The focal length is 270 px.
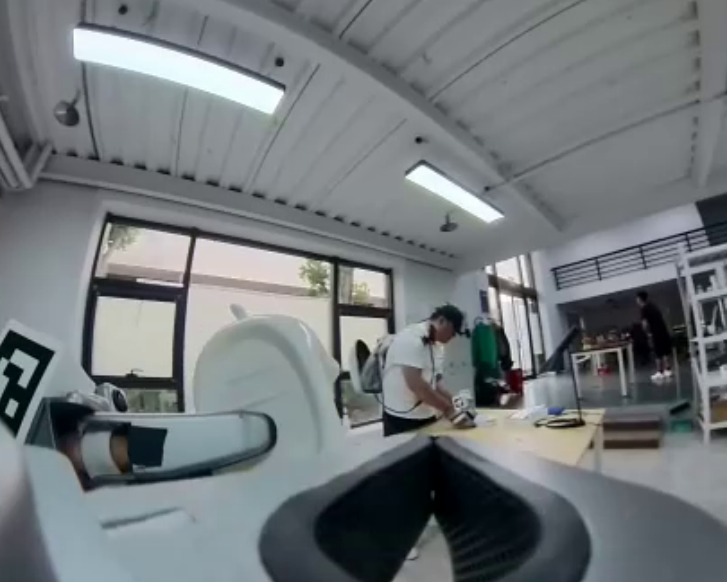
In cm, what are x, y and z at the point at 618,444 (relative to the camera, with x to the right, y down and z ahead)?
(244.5, 157.2, 166.9)

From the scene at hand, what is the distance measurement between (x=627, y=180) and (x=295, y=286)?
410.0cm

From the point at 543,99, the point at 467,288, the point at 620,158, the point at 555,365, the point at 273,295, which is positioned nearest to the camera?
the point at 555,365

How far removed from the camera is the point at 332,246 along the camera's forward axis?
3357 mm

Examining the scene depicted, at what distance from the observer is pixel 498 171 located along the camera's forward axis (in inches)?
80.76

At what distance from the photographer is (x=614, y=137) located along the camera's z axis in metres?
1.514

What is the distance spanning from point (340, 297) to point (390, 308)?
80.2 cm

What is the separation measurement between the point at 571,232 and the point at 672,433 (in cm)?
277.6

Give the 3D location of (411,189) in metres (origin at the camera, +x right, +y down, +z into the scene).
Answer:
(0.466, -1.052, 2.670)

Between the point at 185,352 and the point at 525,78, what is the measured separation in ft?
12.395

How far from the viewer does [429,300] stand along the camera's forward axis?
4.067 m

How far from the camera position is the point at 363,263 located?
150.55 inches

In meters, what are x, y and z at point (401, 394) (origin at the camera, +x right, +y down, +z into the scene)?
(0.216, 0.643, 1.603)

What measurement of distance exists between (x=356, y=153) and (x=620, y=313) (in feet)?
19.170

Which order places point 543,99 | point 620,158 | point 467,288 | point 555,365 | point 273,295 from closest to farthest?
point 555,365
point 543,99
point 620,158
point 273,295
point 467,288

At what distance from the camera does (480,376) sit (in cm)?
401.1

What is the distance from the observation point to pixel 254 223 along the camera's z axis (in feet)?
9.525

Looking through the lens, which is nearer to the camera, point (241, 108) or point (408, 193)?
point (241, 108)

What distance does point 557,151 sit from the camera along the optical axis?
73.75 inches

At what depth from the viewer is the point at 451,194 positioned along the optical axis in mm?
2114

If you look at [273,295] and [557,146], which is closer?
[557,146]

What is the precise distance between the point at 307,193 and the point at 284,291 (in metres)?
1.186

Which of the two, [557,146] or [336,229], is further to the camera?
[336,229]
